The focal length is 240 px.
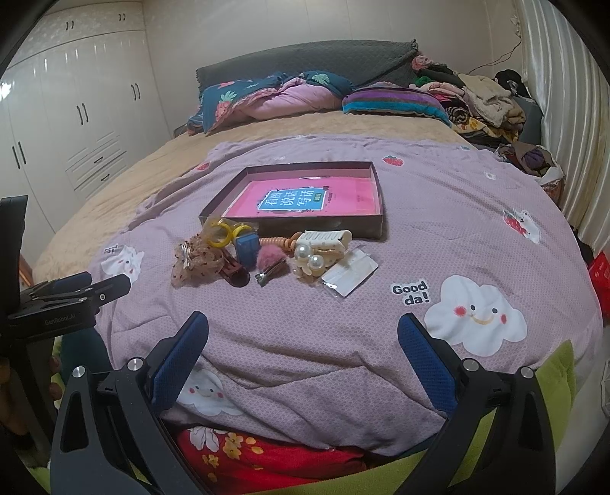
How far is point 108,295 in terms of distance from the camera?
5.44 inches

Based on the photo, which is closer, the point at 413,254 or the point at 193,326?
the point at 193,326

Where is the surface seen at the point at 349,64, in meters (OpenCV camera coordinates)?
(0.408, -1.637, 1.556)

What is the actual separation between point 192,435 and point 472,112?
2113 mm

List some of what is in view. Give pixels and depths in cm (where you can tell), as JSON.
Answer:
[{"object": "shallow dark box", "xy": [376, 183], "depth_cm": 42.2}, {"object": "coiled peach tie", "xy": [276, 242]}, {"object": "grey headboard", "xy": [305, 61], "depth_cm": 160.6}, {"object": "pink booklet", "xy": [301, 202], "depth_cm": 43.6}]

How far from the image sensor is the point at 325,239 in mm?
295

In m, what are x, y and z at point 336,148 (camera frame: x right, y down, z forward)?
(0.099, -0.303, 0.648)

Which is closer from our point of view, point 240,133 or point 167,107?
point 240,133

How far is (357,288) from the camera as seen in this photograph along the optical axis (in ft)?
0.901

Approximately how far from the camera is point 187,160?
2.945 feet

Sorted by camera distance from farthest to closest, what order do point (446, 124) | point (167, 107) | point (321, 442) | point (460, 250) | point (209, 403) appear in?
point (167, 107) → point (446, 124) → point (460, 250) → point (209, 403) → point (321, 442)

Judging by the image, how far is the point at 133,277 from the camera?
1.147 ft

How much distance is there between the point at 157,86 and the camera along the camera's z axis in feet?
6.468

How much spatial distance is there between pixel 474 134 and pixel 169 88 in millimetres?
3218

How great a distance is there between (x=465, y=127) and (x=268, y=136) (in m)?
1.401

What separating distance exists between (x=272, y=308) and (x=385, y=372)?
146mm

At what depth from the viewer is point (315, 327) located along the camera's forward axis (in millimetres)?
243

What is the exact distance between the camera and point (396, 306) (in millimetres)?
248
